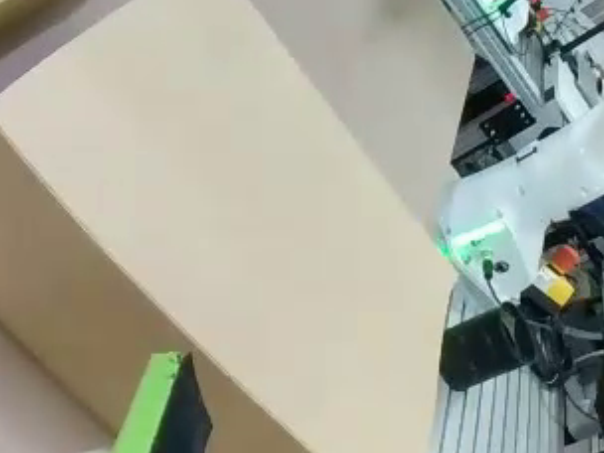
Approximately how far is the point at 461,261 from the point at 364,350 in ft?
2.174

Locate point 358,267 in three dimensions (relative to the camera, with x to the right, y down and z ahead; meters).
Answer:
(0.029, 0.021, 0.368)

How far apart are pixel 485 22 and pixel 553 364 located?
1.065 meters

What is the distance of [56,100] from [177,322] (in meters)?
0.091

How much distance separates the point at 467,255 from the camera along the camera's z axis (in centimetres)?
97.1

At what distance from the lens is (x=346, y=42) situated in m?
0.686

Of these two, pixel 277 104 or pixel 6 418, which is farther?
pixel 277 104

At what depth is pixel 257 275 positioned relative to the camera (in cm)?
30.3

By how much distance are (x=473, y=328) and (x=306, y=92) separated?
506 millimetres

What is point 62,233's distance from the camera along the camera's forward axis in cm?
24.4

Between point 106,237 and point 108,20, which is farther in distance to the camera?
point 108,20

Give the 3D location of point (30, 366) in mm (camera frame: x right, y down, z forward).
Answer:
(-117, 61, 293)

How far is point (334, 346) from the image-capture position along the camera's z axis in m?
0.320

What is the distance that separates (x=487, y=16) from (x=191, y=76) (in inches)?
64.19

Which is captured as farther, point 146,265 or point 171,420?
point 146,265

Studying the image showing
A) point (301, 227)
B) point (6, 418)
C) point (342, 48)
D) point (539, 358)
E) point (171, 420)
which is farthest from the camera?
point (539, 358)

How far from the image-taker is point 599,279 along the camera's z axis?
1189 millimetres

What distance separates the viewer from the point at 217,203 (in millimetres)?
305

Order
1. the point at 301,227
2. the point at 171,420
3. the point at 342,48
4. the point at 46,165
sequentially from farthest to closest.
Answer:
the point at 342,48 > the point at 301,227 > the point at 46,165 > the point at 171,420

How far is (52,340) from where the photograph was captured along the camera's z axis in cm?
28.3

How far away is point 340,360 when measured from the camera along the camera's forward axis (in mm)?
320

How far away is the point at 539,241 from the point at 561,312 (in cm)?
18.7

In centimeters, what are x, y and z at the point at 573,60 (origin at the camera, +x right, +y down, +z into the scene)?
(91.1, -55.5, 226.5)
